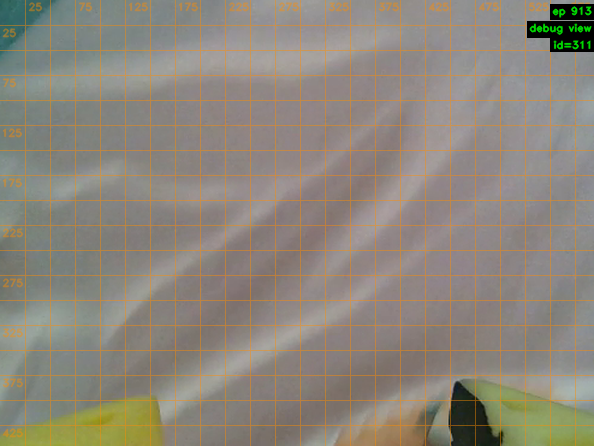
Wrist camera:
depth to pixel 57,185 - 7.0 in.
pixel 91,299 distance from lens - 7.0 in.
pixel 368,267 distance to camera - 7.0 in.
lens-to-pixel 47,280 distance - 7.0 in.
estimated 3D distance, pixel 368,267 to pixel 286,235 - 1.3 in.
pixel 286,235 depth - 7.0 in.
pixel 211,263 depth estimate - 7.0 in.
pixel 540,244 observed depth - 7.0 in.
